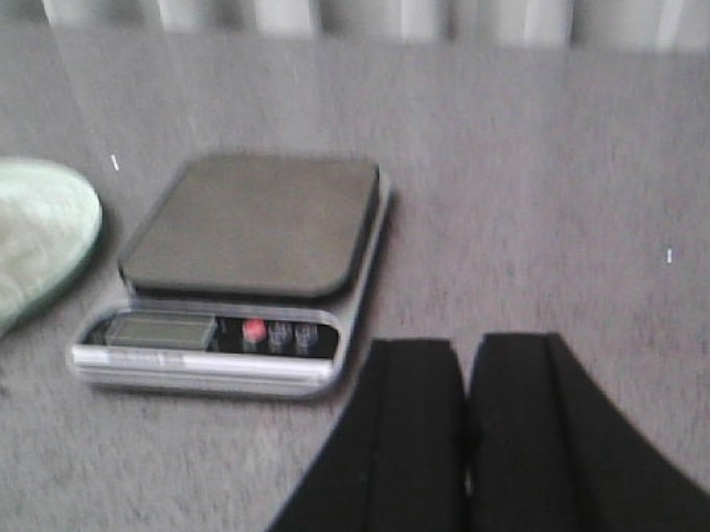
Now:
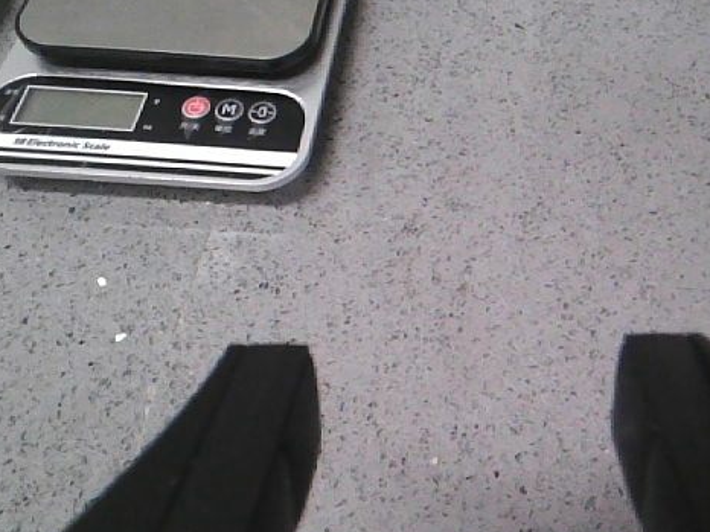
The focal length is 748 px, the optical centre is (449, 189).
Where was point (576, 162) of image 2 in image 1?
hidden
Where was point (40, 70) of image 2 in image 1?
[131, 300]
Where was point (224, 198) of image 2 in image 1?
[269, 403]
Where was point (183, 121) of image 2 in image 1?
[243, 338]
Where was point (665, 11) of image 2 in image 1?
[625, 259]
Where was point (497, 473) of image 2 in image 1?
out of view
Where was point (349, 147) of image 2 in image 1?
hidden
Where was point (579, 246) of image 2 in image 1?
hidden
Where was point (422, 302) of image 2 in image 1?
hidden
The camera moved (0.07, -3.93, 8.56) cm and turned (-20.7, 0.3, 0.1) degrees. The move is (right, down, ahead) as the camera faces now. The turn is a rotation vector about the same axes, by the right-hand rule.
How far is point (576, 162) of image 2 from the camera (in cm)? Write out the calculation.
In image 1: hidden, so can't triangulate
Estimated depth ≈ 33.9 cm
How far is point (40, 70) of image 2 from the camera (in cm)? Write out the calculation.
In image 1: (131, 300)
Lens distortion: small
Without the rotation = (131, 300) rotated by (20.7, -0.3, -0.1) degrees = (122, 27)
Disparity in x = 122 - 40 = 82 px
Pixels from centre = 122 - 449 = -327 px
Depth = (focal length · move right - pixels from centre · move ahead) / disparity = (748 · 0.07 - (-327) · 8.56) / 82 = (52.36 - (-2799.12)) / 82 = 2851.48 / 82 = 34.8 cm
